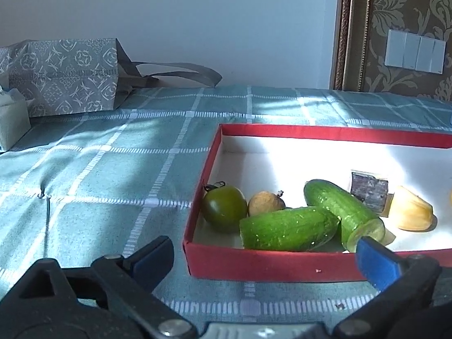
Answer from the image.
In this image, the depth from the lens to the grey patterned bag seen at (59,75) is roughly 41.1 centimeters.
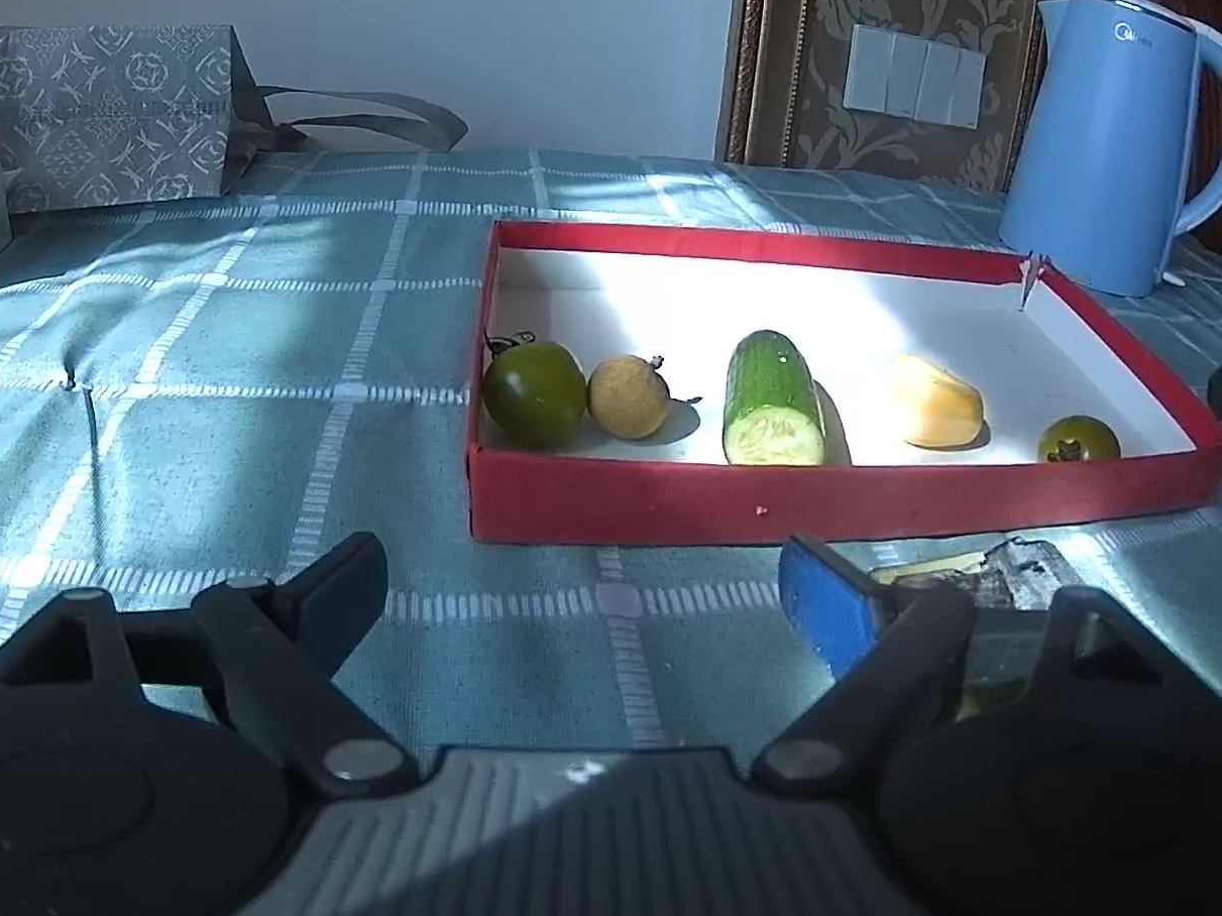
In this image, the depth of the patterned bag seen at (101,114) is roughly 41.6 centimeters.
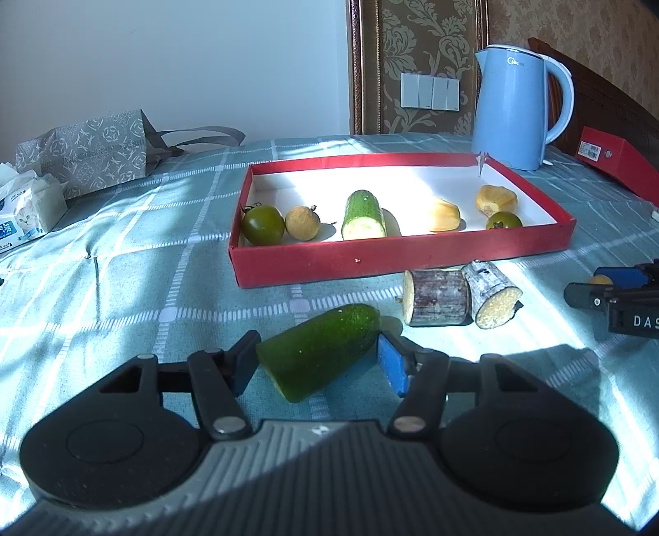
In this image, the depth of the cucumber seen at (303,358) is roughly 12.1 centimeters.
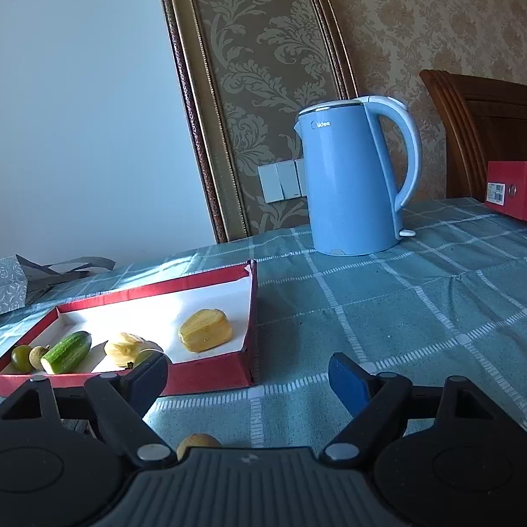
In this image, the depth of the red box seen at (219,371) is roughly 23.5 centimeters.
